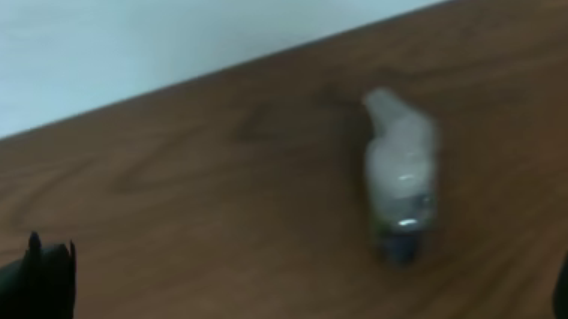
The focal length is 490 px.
Say whether the bottle is left of the gripper. Write 1 for yes and 0 for no.
0
Tell me whether the jaws would still fall short of the bottle once pushed 40 cm along their axis. Write 1 for yes and 0 for no.
0
